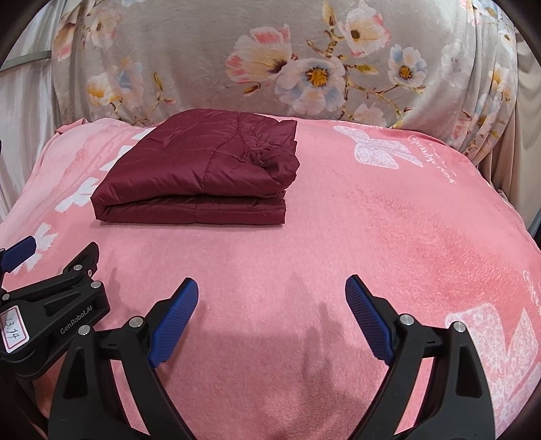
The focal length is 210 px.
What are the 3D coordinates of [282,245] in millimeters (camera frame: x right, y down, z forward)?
(12, 26, 199)

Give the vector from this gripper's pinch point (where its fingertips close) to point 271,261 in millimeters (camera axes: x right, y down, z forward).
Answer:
(0, 1, 54)

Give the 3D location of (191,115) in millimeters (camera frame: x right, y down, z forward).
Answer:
(-144, -189, 328)

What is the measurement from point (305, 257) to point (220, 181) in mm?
106

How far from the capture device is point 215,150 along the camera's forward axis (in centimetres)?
21.1

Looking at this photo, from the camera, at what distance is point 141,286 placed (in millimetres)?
150

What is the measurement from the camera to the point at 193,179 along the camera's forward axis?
7.35 inches

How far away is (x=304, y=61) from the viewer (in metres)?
0.443

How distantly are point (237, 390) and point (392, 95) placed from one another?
29.86 inches

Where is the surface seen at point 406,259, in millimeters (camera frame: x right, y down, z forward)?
(145, 43, 185)

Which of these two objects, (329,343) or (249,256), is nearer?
(329,343)

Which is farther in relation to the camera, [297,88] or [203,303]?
[297,88]

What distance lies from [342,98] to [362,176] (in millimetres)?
365

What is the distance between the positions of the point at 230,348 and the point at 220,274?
0.065 m

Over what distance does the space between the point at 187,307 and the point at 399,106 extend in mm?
757

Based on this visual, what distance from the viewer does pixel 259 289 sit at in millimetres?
160

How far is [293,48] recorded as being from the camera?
41.1cm

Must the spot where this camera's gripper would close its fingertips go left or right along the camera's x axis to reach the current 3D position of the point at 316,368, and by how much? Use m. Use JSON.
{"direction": "right", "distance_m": 0.030}

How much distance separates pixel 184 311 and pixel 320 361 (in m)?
0.094

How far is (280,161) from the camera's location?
7.61 inches

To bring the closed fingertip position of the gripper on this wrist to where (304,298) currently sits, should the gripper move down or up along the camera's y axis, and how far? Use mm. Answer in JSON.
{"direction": "down", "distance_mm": 26}

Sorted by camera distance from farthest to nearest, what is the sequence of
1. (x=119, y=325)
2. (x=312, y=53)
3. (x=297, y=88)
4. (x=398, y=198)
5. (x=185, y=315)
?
(x=297, y=88)
(x=312, y=53)
(x=398, y=198)
(x=119, y=325)
(x=185, y=315)

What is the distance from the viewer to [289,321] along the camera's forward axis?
13.8 centimetres

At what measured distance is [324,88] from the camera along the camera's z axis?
512 mm

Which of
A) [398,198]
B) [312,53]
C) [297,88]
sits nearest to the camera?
[398,198]

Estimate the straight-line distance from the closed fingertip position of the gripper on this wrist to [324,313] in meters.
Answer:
0.055
